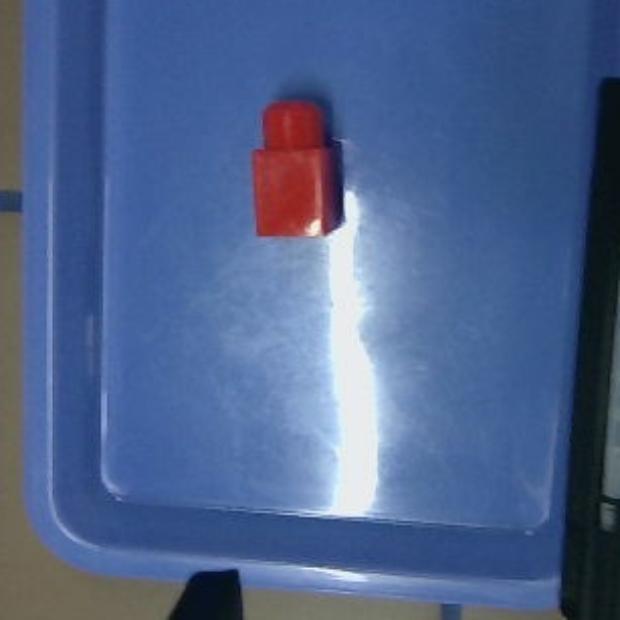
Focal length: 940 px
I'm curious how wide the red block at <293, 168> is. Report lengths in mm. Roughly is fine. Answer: 35 millimetres
